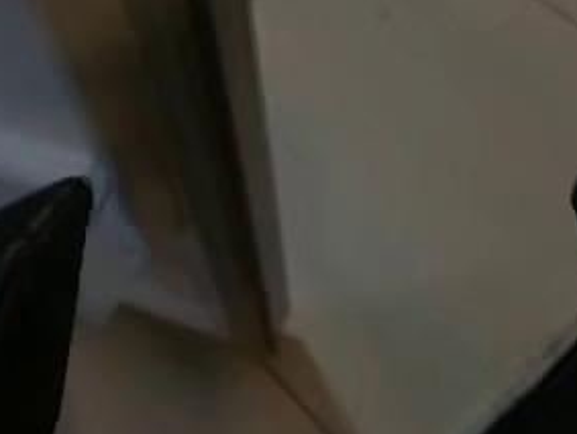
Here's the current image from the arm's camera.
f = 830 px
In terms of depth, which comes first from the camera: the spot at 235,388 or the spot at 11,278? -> The spot at 11,278.
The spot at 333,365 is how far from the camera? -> 83.0 cm.
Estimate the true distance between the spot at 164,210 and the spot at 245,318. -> 25.6 cm.
